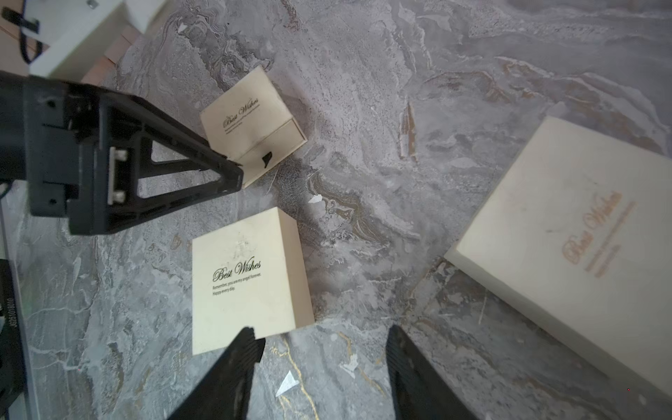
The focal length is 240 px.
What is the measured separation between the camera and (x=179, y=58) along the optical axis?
1.173 ft

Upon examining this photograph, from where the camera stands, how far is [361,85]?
0.756ft

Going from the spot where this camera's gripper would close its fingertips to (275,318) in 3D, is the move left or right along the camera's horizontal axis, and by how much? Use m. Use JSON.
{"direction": "left", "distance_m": 0.030}

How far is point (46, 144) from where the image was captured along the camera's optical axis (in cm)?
11.3

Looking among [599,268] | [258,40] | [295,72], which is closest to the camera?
[599,268]

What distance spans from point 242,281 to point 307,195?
8.6 centimetres

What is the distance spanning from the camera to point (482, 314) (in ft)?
0.477

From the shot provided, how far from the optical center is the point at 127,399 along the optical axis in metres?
0.204

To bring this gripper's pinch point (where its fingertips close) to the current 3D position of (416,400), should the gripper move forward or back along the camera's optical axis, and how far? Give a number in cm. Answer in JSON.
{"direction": "back", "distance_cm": 2.7}

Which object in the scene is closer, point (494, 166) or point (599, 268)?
point (599, 268)

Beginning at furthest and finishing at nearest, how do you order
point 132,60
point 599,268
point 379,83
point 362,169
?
1. point 132,60
2. point 379,83
3. point 362,169
4. point 599,268

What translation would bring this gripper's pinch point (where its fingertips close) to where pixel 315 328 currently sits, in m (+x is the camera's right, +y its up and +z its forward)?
(-0.006, -0.033, 0.078)

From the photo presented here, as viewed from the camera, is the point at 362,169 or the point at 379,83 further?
the point at 379,83

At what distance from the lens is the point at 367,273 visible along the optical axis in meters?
0.174

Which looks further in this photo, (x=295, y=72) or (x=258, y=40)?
(x=258, y=40)

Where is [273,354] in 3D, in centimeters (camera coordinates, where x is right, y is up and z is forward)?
(-3.7, -10.3, 17.7)

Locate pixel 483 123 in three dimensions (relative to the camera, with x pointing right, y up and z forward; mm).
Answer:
(125, 61, 181)

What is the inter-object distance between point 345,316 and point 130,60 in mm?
530

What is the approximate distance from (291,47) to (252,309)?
27.4 cm

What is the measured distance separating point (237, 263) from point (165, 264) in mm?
120

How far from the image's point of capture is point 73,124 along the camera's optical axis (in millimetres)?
117

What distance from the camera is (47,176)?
0.379ft

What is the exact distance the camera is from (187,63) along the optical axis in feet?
1.136

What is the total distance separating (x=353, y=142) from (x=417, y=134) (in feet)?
0.178

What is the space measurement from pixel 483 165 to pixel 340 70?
0.529ft

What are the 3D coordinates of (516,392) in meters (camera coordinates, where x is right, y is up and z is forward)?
(0.108, -0.096, 0.130)

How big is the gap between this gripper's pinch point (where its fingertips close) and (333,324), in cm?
8.1
